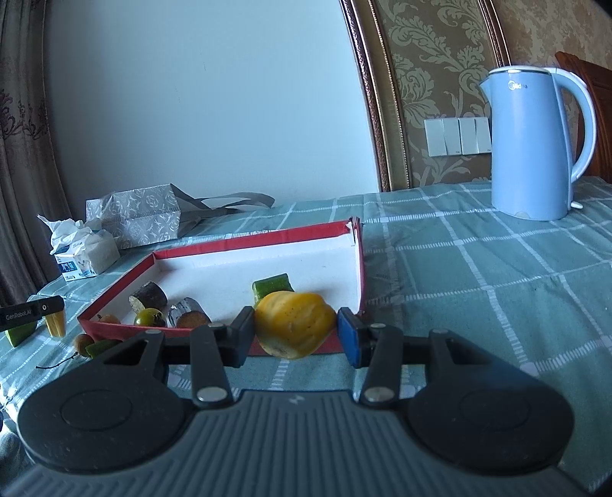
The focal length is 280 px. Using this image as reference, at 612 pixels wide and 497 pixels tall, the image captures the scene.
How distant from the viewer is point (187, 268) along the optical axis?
401mm

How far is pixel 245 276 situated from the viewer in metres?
0.34

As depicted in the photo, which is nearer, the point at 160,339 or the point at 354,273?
the point at 160,339

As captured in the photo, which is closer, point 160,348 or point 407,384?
point 160,348

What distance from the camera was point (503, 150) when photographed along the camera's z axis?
1.085 feet

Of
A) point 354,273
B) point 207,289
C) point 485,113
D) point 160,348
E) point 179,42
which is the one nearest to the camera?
point 160,348

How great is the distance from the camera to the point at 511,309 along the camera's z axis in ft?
0.60

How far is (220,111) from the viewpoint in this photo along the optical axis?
722mm

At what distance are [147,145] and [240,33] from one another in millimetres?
461

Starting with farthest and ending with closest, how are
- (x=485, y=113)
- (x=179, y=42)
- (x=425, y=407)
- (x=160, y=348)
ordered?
(x=179, y=42) → (x=485, y=113) → (x=160, y=348) → (x=425, y=407)

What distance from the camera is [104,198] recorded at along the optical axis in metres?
0.56

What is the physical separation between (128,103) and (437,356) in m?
1.05

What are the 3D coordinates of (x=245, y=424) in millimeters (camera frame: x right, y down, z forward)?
(-10, 36, 47)

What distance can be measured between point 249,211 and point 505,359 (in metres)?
0.58

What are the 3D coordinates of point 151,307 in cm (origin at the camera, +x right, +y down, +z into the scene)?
(-15.9, 7.1, 28.2)

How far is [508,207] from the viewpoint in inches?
13.47

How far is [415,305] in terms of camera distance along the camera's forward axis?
0.23m

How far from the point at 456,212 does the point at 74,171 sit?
4.281 feet

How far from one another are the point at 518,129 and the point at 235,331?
0.44 meters

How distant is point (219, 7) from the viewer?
0.59 meters

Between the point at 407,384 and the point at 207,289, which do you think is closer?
the point at 407,384

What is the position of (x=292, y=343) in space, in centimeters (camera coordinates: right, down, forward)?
(-0.1, 4.4, 11.9)

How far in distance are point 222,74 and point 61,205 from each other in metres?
0.90
